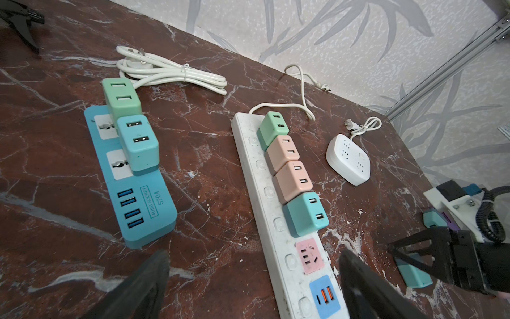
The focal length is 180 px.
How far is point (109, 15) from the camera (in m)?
0.350
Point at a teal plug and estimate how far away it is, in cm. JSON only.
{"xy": [307, 219], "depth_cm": 20.8}
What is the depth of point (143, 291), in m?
0.074
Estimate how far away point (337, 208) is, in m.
0.339
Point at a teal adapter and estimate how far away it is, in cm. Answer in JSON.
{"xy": [139, 141], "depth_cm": 16.9}
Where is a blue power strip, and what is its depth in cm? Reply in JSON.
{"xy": [144, 207], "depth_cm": 17.9}
